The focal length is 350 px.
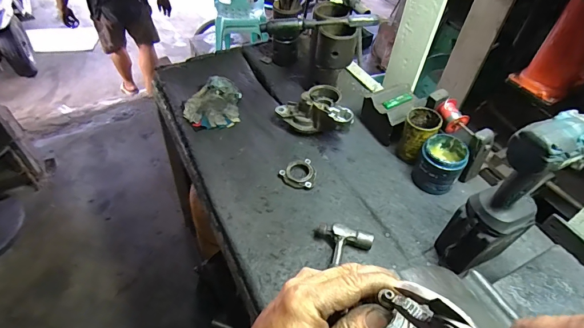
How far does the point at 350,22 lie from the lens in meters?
0.791

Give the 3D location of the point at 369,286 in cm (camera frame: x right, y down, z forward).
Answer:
(5.8, 9.1, 26.3)

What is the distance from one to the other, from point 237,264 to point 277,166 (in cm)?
24.7

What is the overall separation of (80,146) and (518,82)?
2.055 m

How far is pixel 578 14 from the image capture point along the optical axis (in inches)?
29.34

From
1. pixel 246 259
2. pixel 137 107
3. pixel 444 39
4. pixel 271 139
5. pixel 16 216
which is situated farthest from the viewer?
pixel 137 107

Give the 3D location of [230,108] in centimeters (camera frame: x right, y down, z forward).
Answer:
(-16.7, -15.1, 95.3)

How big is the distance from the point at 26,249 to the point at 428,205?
1.618 metres

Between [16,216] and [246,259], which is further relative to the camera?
[16,216]

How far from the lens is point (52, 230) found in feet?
5.079

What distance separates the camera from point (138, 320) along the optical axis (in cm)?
131.2

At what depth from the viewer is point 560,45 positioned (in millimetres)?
791

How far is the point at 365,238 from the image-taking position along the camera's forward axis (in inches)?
26.27

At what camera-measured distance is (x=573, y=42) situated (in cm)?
78.0

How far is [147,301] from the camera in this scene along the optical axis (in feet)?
4.373

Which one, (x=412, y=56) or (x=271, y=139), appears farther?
(x=412, y=56)

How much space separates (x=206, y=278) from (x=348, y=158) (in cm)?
56.5

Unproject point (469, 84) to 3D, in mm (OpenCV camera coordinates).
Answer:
(626, -281, 1239)

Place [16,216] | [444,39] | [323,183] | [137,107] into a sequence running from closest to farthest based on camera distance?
[323,183], [16,216], [444,39], [137,107]

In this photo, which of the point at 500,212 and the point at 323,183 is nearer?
the point at 500,212

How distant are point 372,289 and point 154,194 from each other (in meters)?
1.657

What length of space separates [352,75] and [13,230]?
1685mm

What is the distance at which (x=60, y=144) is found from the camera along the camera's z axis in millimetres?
1958
